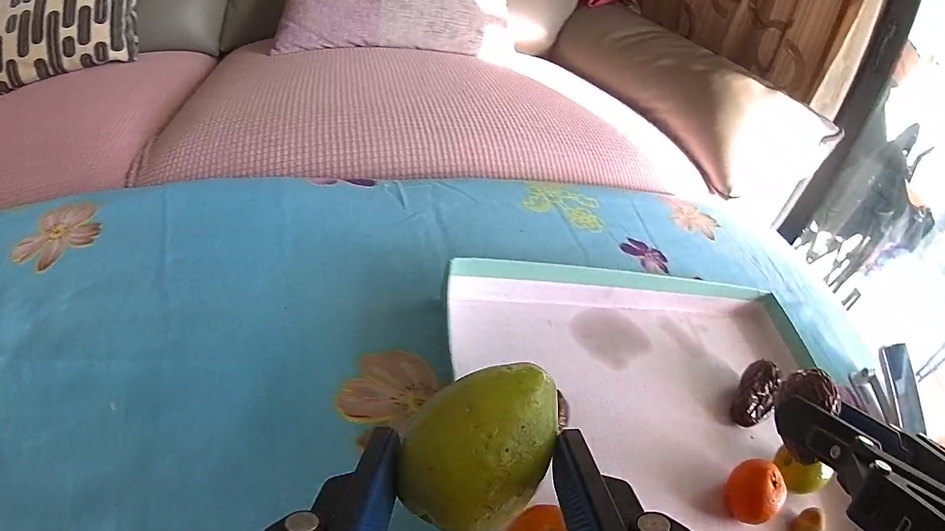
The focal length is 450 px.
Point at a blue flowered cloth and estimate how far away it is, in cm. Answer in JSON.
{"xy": [110, 374], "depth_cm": 18.5}
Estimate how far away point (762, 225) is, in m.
0.51
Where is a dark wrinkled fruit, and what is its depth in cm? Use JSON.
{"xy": [752, 400], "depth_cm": 25.0}
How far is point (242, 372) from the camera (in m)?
0.21
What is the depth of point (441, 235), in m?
0.32
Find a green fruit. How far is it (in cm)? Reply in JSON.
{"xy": [478, 450], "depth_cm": 10.1}
